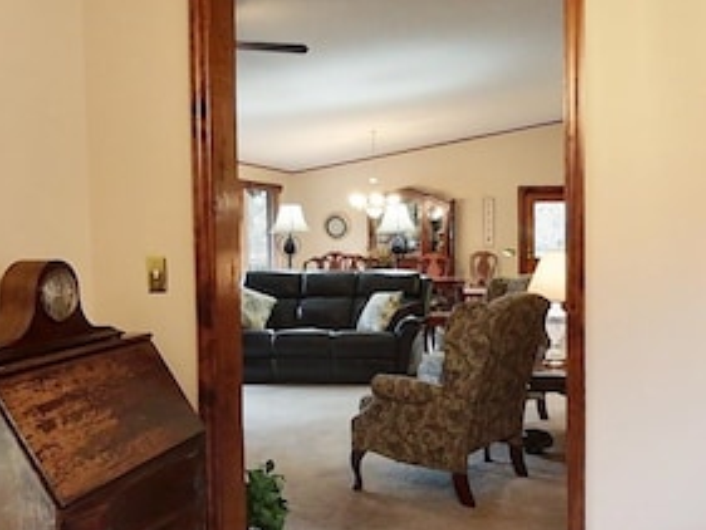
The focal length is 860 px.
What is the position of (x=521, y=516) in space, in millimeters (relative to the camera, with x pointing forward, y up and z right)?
(3707, -1113, 750)

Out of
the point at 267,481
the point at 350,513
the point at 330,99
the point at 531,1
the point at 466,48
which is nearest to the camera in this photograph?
the point at 267,481

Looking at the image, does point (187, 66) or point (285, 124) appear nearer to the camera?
point (187, 66)

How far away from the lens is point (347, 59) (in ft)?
20.3

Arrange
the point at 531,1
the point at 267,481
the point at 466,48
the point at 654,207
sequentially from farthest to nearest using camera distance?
the point at 466,48 → the point at 531,1 → the point at 267,481 → the point at 654,207

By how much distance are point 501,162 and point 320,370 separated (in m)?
5.08

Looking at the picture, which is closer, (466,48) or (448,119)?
(466,48)

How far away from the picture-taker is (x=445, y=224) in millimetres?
11515

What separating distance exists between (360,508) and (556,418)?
221cm

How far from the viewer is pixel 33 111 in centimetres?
259

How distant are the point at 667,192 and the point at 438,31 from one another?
137 inches

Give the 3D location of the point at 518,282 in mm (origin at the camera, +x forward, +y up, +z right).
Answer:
(8528, -178, 1694)

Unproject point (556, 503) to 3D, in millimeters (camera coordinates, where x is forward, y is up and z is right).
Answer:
(3853, -1107, 946)

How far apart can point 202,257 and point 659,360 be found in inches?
54.7

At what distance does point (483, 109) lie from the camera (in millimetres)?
9403

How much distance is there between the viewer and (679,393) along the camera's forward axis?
2335mm

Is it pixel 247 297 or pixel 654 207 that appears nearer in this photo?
pixel 654 207

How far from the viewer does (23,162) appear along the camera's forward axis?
255 centimetres

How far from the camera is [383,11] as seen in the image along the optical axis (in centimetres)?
493

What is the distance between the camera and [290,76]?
6.68 metres

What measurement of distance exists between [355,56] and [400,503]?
3352 millimetres

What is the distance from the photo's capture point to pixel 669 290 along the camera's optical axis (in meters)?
2.33

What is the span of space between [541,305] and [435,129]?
6.72 m
